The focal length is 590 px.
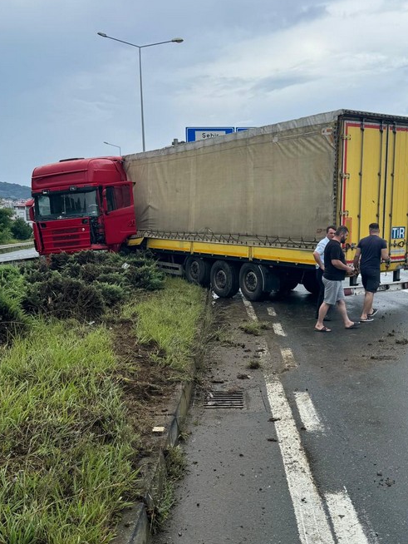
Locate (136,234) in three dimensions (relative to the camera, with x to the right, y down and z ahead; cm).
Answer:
(-188, -103, 1675)

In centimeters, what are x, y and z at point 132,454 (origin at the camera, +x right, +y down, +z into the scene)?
(-48, 123, 393)

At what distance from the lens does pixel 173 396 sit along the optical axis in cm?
542

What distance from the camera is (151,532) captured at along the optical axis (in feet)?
10.9

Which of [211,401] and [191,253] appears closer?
[211,401]

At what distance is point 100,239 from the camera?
15866 mm

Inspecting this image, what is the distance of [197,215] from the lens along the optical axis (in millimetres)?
14033

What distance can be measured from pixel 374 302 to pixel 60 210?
28.3ft

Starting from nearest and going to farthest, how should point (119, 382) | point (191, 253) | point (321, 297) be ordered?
point (119, 382) → point (321, 297) → point (191, 253)

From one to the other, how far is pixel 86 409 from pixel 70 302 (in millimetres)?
4412

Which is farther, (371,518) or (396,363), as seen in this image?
(396,363)

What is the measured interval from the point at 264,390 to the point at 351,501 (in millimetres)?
2599

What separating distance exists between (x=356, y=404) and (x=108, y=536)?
3346mm

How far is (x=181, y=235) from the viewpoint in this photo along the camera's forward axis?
14799 millimetres

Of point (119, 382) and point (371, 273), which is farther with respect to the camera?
point (371, 273)

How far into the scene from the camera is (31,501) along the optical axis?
312cm

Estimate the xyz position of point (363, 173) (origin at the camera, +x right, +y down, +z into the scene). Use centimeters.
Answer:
(275, -169, 1022)

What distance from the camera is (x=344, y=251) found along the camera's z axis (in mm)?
10073

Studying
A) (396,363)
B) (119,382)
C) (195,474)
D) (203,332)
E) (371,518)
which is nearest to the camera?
(371,518)

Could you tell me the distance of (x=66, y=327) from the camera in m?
7.55

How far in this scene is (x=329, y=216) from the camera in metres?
10.2

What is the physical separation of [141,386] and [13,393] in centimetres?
136

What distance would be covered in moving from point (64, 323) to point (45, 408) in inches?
138
